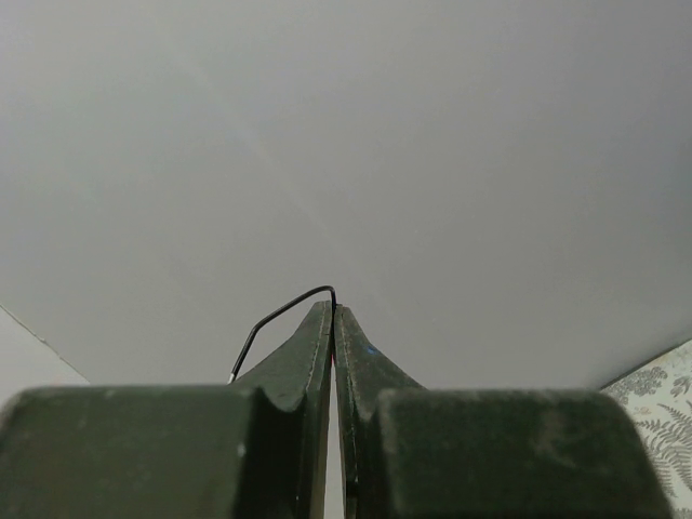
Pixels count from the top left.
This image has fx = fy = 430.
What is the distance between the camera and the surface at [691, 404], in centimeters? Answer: Around 47.5 cm.
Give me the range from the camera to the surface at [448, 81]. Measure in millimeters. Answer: About 449 mm from the camera.
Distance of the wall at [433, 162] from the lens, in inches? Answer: Depth: 18.7 in.
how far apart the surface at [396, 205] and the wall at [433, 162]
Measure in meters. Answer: My estimate is 0.063 m.
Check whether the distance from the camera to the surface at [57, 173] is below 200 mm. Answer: Nope
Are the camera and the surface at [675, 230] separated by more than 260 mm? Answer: Yep
